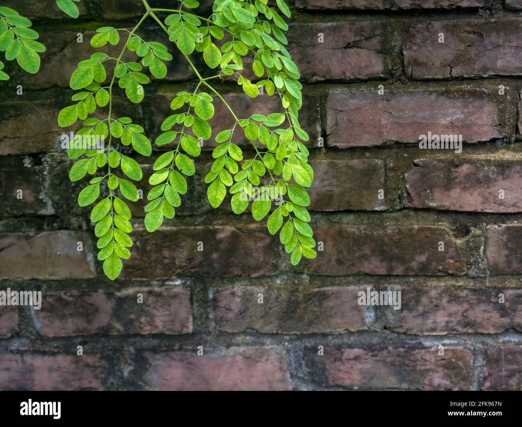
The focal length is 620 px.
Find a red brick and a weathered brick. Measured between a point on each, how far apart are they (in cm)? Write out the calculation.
Red brick: at (408, 117), depth ≈ 85.3 cm
Weathered brick: at (240, 111), depth ≈ 85.6 cm
Offset in the image plane ≈ 23.2 cm
Depth offset = 85.6 - 85.3 = 0.3 cm
Total distance = √(offset in the image plane² + depth offset²) = √(23.2² + 0.3²) = 23.2 cm
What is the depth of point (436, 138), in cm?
85.5
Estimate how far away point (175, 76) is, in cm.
85.2
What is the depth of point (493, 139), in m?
0.853
